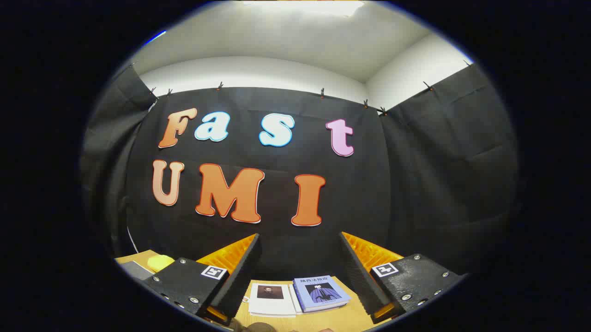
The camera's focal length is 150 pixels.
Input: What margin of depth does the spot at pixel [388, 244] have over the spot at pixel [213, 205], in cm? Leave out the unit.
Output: 12.0
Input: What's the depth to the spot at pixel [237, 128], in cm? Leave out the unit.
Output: 83.5
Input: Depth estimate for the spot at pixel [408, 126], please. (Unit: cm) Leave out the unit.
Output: 87.4
